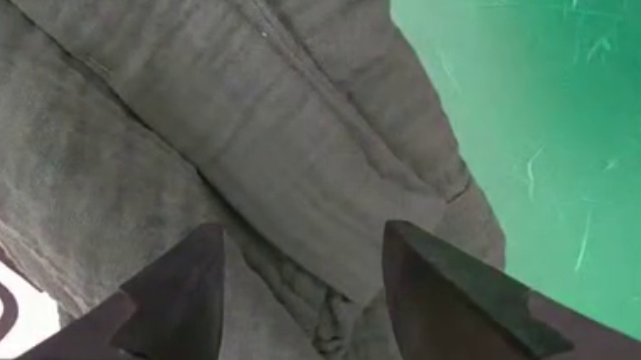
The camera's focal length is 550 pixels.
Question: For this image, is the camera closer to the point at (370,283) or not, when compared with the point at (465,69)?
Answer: yes

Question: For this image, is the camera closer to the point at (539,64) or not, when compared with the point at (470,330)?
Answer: no

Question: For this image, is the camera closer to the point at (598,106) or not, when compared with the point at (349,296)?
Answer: no

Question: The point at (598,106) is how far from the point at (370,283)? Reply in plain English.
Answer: Just about 11.3 cm.

